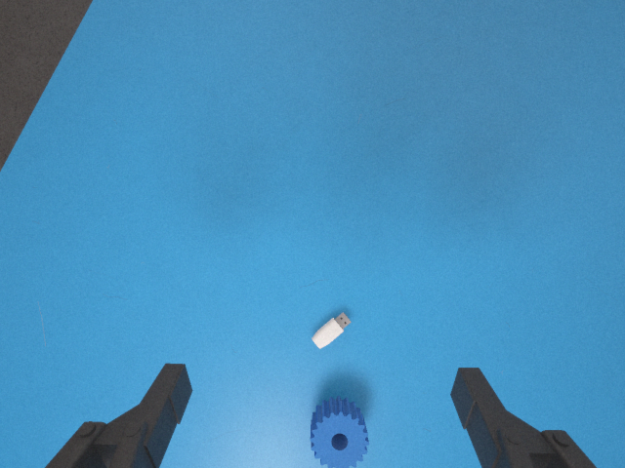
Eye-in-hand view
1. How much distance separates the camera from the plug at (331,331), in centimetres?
Roughly 19.9 cm.
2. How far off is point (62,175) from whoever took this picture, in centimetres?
Point (62,175) sits about 21.1 cm away.
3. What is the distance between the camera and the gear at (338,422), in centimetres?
The camera is 18.4 cm from the gear at (338,422).
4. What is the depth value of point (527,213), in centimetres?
It's roughly 20.5 cm from the lens.
